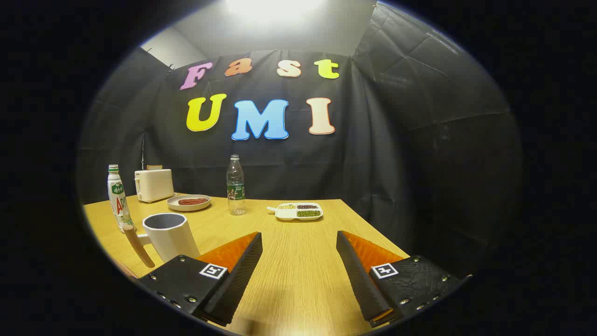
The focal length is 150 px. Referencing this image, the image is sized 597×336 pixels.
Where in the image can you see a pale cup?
(169, 235)

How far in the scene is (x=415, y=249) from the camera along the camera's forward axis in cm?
48.4

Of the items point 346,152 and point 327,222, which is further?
point 346,152

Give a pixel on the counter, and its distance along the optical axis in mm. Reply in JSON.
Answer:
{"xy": [298, 280], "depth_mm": 180}

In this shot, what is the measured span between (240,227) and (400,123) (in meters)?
0.782

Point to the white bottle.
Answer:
(117, 198)

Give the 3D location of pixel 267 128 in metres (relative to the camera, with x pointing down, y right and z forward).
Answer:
(-0.303, -0.202, 0.840)

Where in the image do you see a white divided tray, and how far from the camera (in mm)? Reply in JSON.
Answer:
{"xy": [298, 211], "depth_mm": 460}

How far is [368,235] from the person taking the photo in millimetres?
310

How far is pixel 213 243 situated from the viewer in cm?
25.8

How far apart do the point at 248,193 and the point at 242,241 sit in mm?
751

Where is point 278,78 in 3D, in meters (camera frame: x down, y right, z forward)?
(-0.746, -0.163, 0.843)

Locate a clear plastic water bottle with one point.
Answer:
(236, 185)

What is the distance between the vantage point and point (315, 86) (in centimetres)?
86.2

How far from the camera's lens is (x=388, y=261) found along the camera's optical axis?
7.7cm

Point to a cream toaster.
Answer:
[155, 184]

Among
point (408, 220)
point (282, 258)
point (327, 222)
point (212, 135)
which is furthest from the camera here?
point (212, 135)

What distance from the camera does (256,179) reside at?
0.833m

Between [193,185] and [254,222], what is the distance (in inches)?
25.49

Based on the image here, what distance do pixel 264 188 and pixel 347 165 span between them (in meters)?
0.497

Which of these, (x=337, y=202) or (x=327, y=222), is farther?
(x=337, y=202)

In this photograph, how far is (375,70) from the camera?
24.15 inches

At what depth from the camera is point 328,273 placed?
194mm
